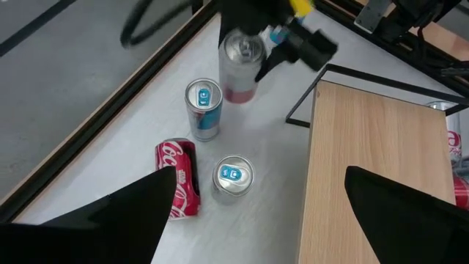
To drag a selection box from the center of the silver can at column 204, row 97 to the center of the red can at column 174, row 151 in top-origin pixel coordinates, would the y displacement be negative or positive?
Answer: positive
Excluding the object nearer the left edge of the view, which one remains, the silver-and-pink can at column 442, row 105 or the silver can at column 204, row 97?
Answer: the silver-and-pink can
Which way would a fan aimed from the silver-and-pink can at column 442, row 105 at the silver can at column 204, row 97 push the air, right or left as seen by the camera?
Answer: left
